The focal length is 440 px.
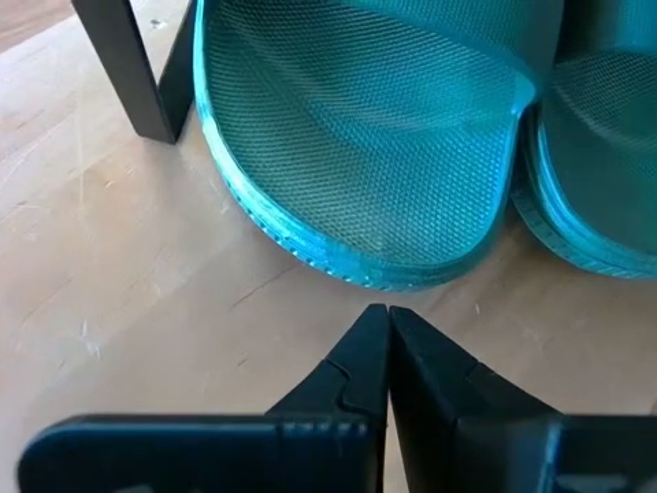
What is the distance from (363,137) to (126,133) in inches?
2.91

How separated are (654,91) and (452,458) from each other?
0.158m

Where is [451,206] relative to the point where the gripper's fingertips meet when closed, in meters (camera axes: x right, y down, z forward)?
(0.018, -0.032, 0.016)

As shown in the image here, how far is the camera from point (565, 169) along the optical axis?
13.5cm

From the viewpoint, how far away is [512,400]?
0.196 feet

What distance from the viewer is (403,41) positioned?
0.446ft

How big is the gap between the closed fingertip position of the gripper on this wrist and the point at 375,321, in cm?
1.8

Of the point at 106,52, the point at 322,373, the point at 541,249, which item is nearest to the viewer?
the point at 322,373

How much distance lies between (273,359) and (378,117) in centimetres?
7.9

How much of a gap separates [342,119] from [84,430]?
11.0cm

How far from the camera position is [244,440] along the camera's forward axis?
0.113 ft

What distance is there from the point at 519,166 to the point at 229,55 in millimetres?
95

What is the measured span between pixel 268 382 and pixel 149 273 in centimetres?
4.7

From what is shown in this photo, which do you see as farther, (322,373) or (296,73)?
(296,73)

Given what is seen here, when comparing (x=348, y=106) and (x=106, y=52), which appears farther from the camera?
(x=348, y=106)

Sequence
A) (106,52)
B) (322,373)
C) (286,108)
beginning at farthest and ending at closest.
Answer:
(286,108), (106,52), (322,373)

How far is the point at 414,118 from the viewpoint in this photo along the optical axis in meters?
0.133

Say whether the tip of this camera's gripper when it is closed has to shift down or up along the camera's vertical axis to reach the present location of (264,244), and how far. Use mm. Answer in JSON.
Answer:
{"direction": "up", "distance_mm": 21}

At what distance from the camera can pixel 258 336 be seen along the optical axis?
0.133m

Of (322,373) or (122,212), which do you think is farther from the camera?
(122,212)

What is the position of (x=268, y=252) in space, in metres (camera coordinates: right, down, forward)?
(-0.018, 0.002, 0.140)

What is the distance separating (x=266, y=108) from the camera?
4.89 inches

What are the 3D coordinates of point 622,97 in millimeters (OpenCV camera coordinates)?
(102, -52, 148)

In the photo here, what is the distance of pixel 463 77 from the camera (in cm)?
13.5

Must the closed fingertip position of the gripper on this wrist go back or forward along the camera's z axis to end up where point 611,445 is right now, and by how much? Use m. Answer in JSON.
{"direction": "back", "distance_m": 0.075}

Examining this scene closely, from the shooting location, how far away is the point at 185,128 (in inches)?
5.70

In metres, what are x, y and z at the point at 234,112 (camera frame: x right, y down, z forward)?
(-0.025, -0.036, 0.121)
